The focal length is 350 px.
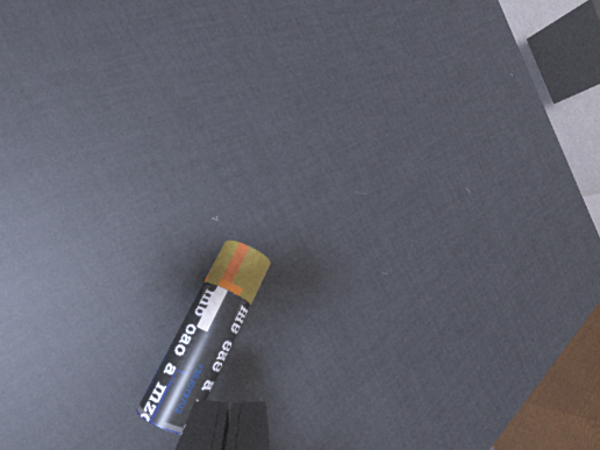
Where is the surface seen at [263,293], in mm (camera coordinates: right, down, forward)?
(-17, 31, 158)

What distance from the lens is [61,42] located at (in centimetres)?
13.9

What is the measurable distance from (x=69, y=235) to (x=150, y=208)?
30 millimetres

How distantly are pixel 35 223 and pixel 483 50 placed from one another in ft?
0.981

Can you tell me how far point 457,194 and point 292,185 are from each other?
0.118 metres

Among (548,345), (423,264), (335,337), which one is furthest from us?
(548,345)

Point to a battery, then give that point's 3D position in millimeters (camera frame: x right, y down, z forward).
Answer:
[204,337], at (-34, 41, 124)

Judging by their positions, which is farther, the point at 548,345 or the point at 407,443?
the point at 548,345

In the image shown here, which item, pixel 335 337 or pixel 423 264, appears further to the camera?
pixel 423 264

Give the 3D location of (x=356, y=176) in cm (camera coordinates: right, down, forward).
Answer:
(3.1, -2.6, 19.5)

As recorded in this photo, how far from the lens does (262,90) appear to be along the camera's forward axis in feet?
0.582

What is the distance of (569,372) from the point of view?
1025mm

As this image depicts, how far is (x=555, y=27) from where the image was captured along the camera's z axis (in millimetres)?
1623

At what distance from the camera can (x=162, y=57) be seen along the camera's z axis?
0.157 m

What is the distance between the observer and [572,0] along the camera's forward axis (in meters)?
2.006

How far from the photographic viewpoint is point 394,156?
211 millimetres

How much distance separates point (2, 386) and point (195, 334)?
0.064 metres

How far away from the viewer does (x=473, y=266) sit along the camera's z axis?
22.6 centimetres
